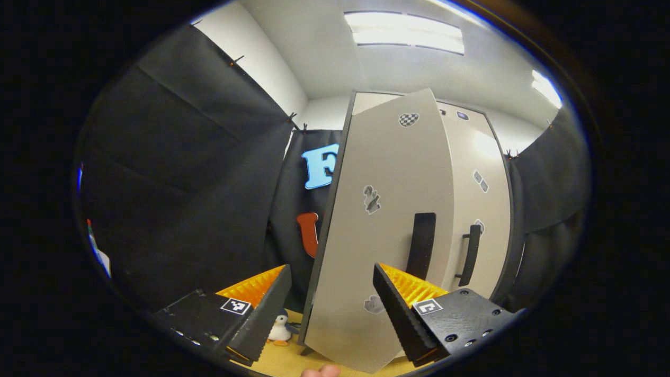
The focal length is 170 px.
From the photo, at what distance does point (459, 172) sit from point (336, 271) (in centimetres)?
37.4

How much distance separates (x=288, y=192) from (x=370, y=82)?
1.805 m

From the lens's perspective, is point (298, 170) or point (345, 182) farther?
point (298, 170)

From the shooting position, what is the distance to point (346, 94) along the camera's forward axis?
2.077 m

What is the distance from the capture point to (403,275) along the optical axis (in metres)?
0.111

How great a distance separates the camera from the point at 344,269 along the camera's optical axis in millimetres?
321

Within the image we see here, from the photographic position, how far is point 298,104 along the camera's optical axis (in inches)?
82.46

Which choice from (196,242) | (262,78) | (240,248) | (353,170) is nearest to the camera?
(353,170)

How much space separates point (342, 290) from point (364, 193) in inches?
9.64

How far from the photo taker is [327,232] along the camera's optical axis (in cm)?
37.3

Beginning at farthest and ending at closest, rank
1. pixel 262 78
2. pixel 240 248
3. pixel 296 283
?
pixel 262 78
pixel 296 283
pixel 240 248

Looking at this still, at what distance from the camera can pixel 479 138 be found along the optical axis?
355 millimetres

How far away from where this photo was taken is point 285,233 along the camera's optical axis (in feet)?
3.550

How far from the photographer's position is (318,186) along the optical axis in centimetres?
117.7

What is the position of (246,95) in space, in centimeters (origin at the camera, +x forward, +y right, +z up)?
(72.6, -50.1, 59.8)

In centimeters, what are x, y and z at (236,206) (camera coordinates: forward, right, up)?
(81.5, -53.4, -10.9)

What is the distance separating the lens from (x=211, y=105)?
0.539 meters

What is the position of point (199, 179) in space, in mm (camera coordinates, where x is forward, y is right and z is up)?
(589, -606, 52)

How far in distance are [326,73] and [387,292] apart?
2.351m

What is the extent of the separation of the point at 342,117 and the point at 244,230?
1799 mm

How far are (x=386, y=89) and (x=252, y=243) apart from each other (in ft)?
7.678

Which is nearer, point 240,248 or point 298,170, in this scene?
point 240,248

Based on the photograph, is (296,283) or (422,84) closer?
(296,283)
